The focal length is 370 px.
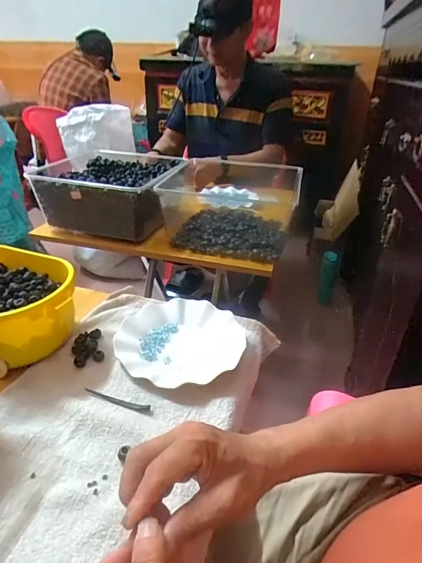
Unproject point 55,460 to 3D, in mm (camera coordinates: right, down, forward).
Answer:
(-164, 189, 394)

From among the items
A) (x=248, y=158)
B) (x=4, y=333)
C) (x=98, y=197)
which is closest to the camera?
(x=4, y=333)

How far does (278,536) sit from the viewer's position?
398 mm

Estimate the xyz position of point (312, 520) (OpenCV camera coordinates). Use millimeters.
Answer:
(109, 258, 402)

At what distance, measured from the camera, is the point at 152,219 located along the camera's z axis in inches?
33.90

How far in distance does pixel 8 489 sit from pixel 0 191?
1386mm

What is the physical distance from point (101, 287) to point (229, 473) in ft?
5.01

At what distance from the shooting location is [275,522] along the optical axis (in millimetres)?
406

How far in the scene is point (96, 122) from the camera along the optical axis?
4.680 feet

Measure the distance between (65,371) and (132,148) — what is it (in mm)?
1247

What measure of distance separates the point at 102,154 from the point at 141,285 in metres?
0.77

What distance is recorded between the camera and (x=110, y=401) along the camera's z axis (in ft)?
1.51

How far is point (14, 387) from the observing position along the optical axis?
1.572ft

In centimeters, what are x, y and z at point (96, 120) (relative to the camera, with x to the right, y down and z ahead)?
(-43.7, -61.7, 142.7)

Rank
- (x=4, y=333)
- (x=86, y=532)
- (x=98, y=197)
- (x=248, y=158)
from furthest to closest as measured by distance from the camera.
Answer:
1. (x=248, y=158)
2. (x=98, y=197)
3. (x=4, y=333)
4. (x=86, y=532)

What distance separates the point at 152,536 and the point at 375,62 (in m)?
2.63

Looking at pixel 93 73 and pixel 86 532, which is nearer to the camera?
pixel 86 532

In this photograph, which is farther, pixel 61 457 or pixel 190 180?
pixel 190 180

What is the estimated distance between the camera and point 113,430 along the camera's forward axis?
424 millimetres

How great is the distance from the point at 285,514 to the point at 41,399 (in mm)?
320

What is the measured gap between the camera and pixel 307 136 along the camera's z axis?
1.80 meters

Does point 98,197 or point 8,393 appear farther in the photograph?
point 98,197

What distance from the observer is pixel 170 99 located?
181.0cm
